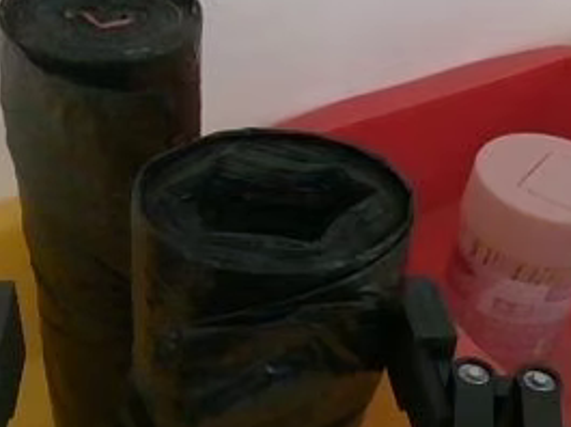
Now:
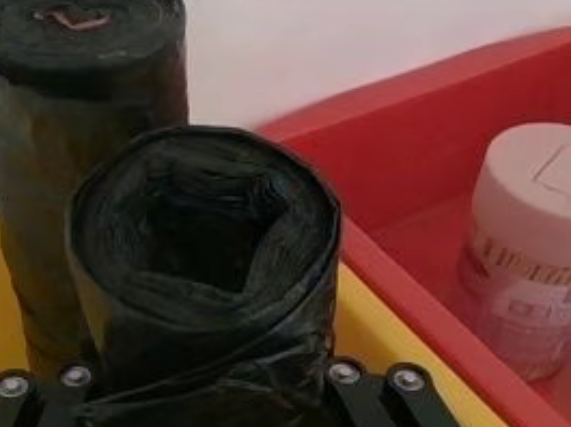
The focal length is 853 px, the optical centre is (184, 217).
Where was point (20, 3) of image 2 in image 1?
[52, 2]
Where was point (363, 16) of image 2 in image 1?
[363, 28]
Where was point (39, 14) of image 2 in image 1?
[70, 12]
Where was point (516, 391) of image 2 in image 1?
hidden
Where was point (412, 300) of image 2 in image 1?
hidden
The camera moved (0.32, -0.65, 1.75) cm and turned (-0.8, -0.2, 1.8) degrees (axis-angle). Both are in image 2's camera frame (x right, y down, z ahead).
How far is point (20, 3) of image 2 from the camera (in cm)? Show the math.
Match in image 1: (52, 2)
Lens distortion: small
With the camera's turn undone = (52, 2) rotated by (0.8, 0.2, -1.8) degrees = (48, -6)
Parallax in x = 48 - 20 = 28 px
Pixels from centre = 48 - 184 = -136 px
Depth = (focal length * move right - pixels from centre * move ahead) / parallax = (853 * 0.32 - (-136) * 1.75) / 28 = (272.96 - (-238)) / 28 = 510.96 / 28 = 18.2 cm
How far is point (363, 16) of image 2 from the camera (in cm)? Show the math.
Match in image 1: (363, 28)
Lens distortion: small
With the camera's turn undone = (363, 28) rotated by (0.8, 0.2, -1.8) degrees = (360, 10)
Parallax in y = 10 - 16 = -6 px, too small to triangulate
Depth ~ 32.5 cm
